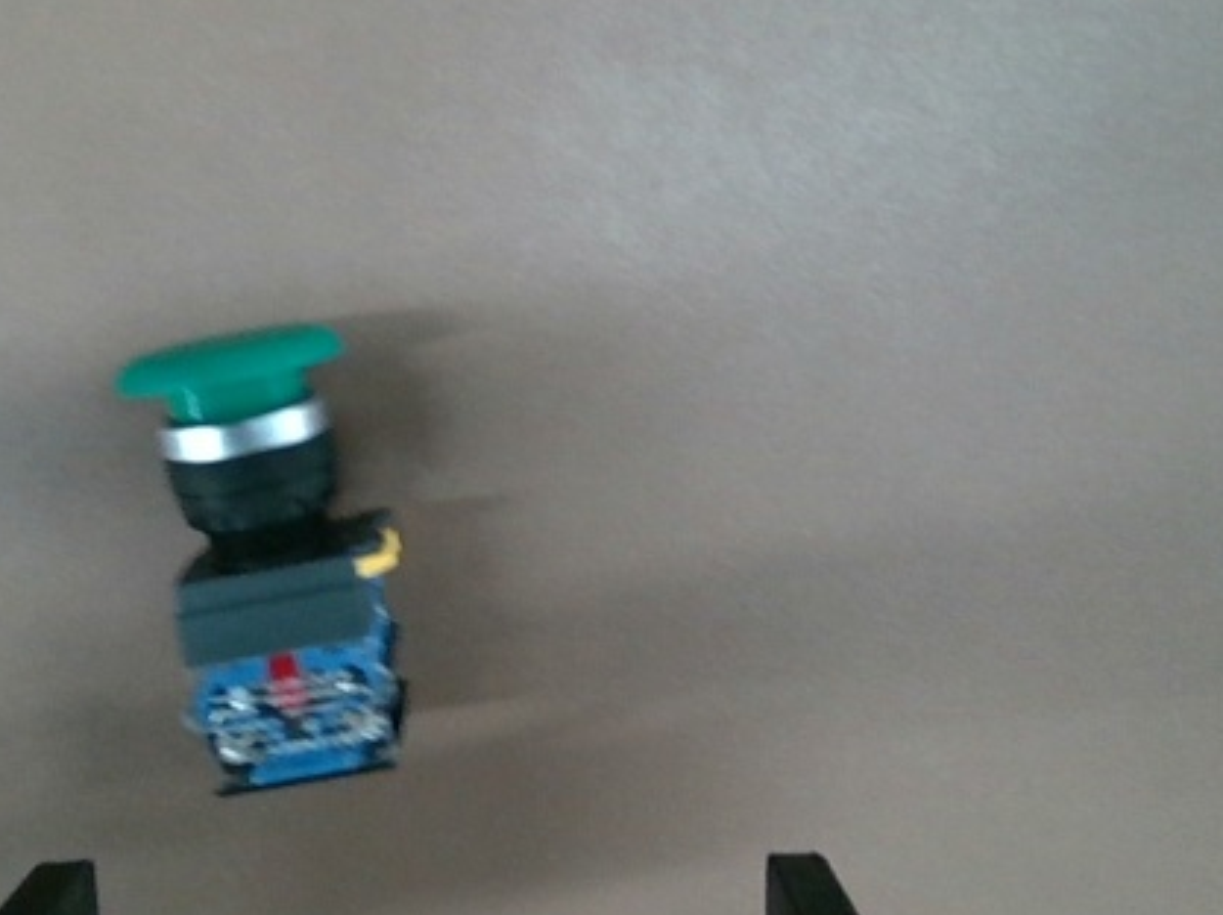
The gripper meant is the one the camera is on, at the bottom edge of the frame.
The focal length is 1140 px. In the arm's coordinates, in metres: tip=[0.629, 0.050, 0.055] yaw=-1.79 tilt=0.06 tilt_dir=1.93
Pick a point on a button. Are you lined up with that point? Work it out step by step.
Button: at (268, 564)
Going straight down, the gripper lands at: (467, 717)
Error right in the image ≈ -0.034 m
Error up in the image ≈ 0.036 m
Image right, in the arm's axes = (cos(yaw), sin(yaw)) = (cos(-1.79), sin(-1.79)) = (-0.217, -0.976)
Image up, in the arm's axes = (-sin(yaw), cos(yaw)) = (0.976, -0.217)
Move = error right × image right + error up × image up = -0.034 × (-0.217, -0.976) + 0.036 × (0.976, -0.217) = (0.043, 0.025) m
New position = tip + move = (0.629, 0.050) + (0.043, 0.025) = (0.672, 0.075) m
Distance to move = √(0.043² + 0.025²) = 0.050 m
Lined up (within 0.02 m)? 0.050 ≥ 0.02, so no
